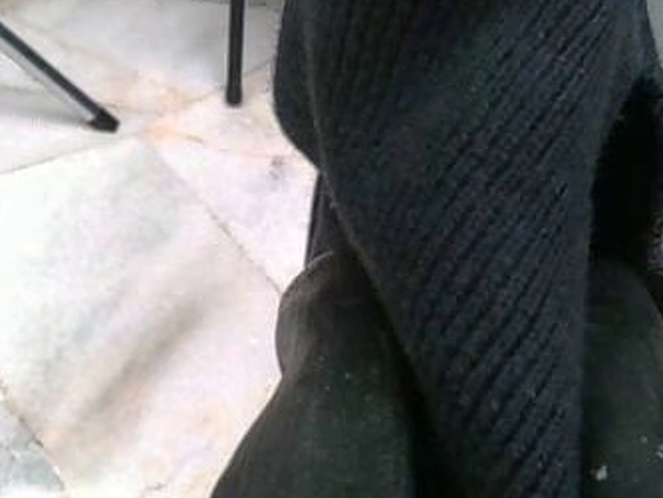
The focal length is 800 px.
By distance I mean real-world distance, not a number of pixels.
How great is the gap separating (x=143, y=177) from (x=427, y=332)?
3.385ft

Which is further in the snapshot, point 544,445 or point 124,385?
point 124,385

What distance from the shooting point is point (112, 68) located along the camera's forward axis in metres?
1.17

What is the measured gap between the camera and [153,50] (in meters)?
1.19

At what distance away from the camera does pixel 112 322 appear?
93.7 centimetres

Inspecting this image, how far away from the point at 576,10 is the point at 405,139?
1.6 centimetres

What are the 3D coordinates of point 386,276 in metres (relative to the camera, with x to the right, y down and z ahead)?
(0.004, 0.002, 0.063)

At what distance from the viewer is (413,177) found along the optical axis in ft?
0.20

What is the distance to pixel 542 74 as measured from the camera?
0.06 m

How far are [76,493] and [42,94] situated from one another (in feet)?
1.90

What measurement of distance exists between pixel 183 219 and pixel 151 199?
0.176ft

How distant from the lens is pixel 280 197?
1.04m

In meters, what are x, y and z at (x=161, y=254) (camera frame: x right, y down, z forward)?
(-0.206, 0.009, 0.989)

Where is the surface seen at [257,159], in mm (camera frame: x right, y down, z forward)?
(-98, -118, 1076)

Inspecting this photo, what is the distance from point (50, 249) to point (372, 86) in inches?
39.07

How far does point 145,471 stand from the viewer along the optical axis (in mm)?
840

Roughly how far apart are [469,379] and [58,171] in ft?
3.52

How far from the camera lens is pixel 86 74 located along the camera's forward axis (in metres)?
1.16

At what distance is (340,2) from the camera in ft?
0.21

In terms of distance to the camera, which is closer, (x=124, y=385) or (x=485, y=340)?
(x=485, y=340)
